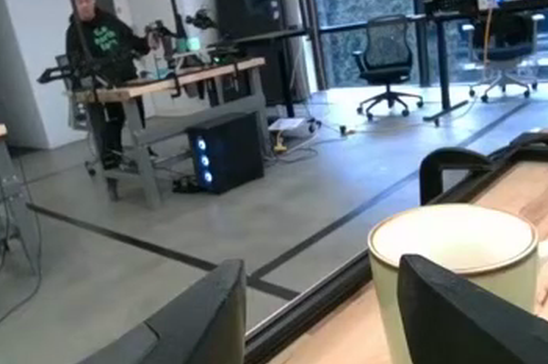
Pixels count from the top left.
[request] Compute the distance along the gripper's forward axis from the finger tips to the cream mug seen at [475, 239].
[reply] 0.160 m more.
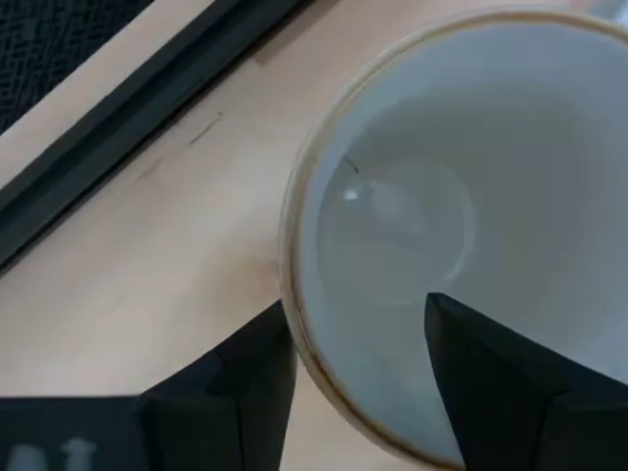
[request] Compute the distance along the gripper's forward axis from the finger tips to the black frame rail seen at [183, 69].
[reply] 0.091 m more.
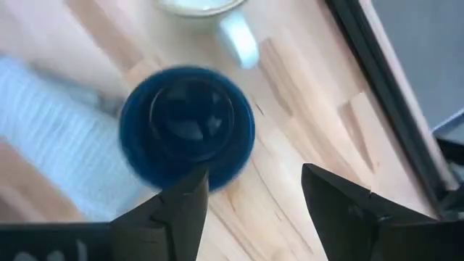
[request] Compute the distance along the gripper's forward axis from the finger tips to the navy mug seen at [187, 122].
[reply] 0.137 m more.
